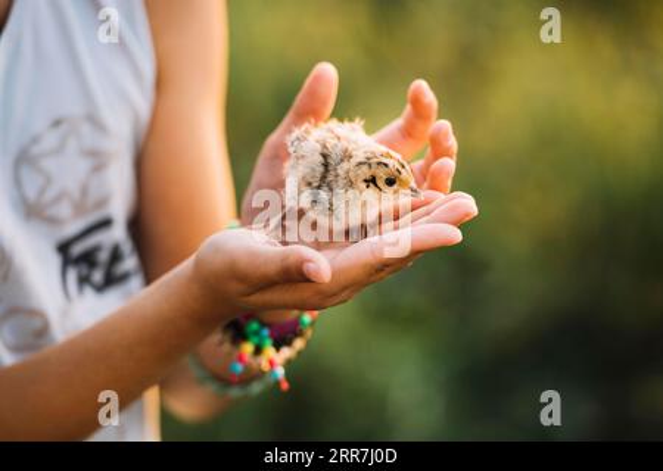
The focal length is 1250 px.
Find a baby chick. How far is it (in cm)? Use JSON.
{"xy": [344, 170], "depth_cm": 69.3}
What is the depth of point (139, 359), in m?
0.69
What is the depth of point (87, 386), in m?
0.70
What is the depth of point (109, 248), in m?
0.77
